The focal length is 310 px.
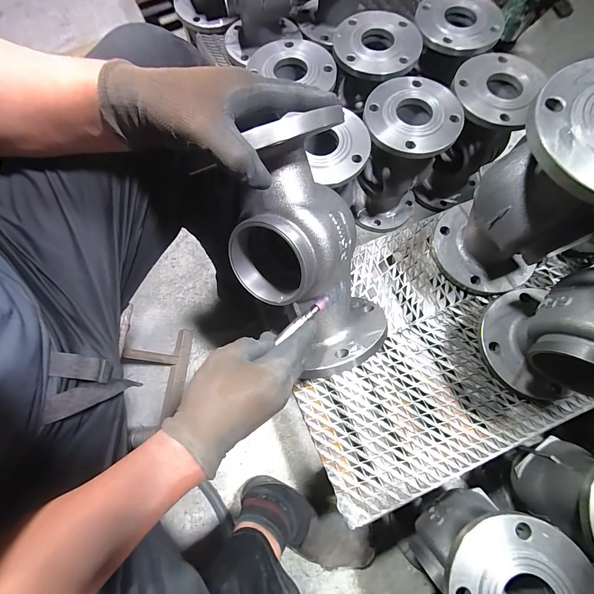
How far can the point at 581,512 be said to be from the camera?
410 millimetres

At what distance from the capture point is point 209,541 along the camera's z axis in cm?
60.5

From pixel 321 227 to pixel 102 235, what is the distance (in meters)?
0.255

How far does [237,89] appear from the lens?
0.255 m

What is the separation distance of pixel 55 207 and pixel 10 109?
101mm

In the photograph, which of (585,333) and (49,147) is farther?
(585,333)

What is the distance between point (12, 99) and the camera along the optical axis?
0.258m

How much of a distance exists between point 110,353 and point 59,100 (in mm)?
277

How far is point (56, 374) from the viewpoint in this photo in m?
0.316

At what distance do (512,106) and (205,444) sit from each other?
73.2cm

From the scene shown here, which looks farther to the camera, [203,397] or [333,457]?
[333,457]

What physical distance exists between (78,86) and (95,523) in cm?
33.9

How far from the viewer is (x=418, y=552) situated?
0.479m

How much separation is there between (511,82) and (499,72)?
0.043 m

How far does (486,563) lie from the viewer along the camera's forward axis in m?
0.360

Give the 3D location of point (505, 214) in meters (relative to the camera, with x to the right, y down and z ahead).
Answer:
(0.269, -0.106, 0.400)

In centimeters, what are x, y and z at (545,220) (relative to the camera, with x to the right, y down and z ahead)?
(29.2, -9.0, 36.4)

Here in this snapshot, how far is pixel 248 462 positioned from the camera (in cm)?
65.1

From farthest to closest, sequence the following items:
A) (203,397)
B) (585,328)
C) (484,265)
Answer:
(484,265) → (585,328) → (203,397)

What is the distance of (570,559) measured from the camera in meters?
0.356

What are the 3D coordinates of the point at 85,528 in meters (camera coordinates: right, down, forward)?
(-0.152, 0.167, 0.223)

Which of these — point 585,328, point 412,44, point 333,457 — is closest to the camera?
point 585,328

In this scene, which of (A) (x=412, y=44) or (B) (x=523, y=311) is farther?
(A) (x=412, y=44)
